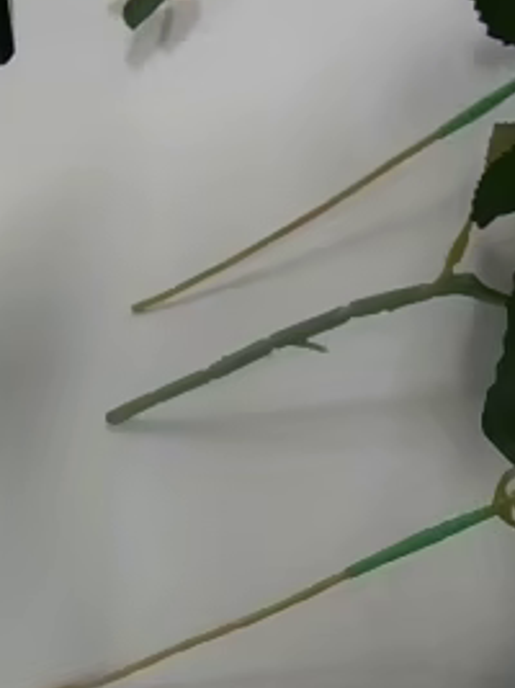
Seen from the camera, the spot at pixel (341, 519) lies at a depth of 33.9 cm.
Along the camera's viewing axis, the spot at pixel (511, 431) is 18.5 cm out.
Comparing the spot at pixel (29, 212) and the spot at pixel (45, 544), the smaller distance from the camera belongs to the spot at pixel (45, 544).
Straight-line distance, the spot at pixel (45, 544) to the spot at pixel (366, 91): 24.4 cm.
